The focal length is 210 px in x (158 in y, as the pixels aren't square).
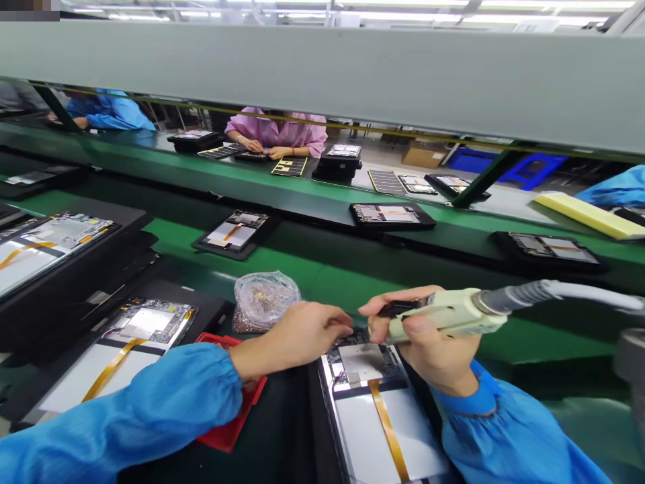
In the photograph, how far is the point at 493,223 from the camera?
2.624ft

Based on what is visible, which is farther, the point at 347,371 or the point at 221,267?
the point at 221,267

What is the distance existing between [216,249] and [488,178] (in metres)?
0.90

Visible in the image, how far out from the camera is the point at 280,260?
1.751ft

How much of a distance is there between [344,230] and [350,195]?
259 mm

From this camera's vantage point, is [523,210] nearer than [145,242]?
No

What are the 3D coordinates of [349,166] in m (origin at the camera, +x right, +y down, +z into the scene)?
(0.105, -0.406, 0.873)

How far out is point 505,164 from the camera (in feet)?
2.41

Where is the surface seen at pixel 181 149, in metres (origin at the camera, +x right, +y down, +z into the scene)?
(-0.729, -0.634, 1.014)

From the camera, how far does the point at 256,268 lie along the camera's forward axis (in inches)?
19.74

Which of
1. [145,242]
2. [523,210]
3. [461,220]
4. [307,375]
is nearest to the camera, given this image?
[307,375]

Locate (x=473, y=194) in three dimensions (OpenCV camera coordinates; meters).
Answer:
(0.516, -0.216, 0.799)

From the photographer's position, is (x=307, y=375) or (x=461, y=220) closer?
(x=307, y=375)

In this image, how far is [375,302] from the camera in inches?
8.57

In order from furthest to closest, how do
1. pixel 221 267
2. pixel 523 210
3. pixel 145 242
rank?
pixel 523 210
pixel 221 267
pixel 145 242

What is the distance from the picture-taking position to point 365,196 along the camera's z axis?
32.98 inches

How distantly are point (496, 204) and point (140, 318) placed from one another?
1.26m

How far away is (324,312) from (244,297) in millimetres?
202

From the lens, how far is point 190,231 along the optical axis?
1.980ft

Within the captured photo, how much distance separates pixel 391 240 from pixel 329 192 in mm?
357

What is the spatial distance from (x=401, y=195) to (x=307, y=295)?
0.68 metres

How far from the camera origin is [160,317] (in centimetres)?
31.5

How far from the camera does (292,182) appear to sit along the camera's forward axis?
873 millimetres
